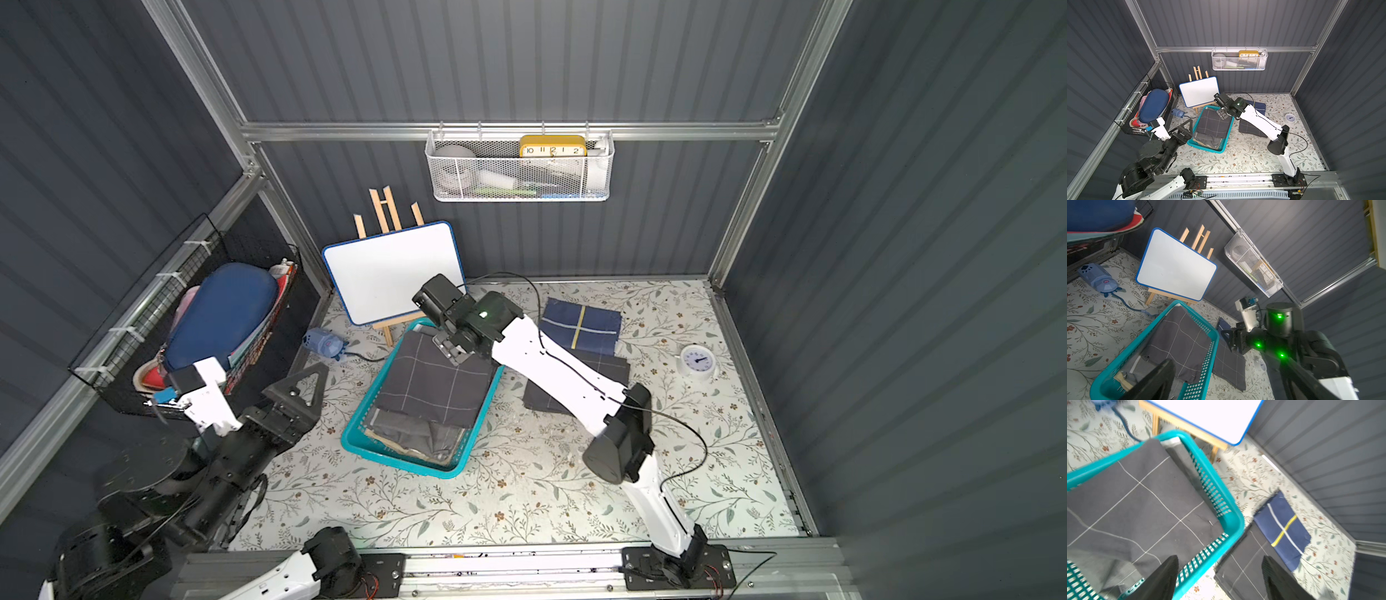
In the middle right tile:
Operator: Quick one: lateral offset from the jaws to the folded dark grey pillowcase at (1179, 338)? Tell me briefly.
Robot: About 6.6 in left.
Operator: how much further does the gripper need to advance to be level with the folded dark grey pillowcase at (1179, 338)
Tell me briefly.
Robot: Roughly 9.4 in.
